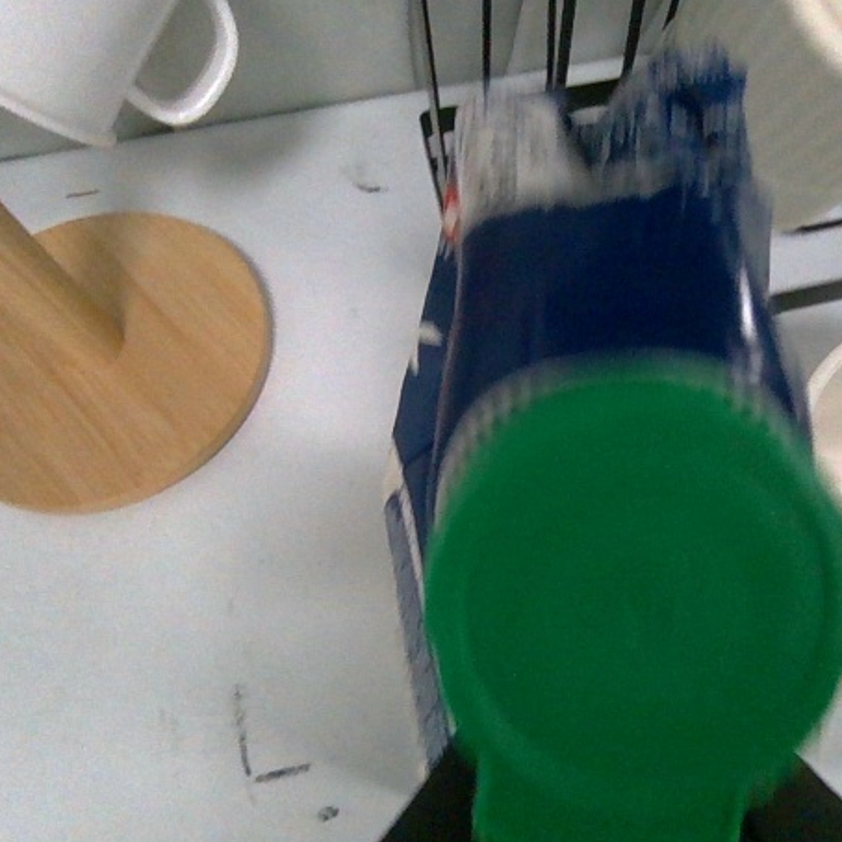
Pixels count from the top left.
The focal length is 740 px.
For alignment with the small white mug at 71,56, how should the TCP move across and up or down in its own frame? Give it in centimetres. Shift 11.4 centimetres to the left and 6.2 centimetres up.
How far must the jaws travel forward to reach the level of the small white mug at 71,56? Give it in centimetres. Something like 12.0 centimetres.
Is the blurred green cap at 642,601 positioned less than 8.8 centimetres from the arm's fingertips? Yep.
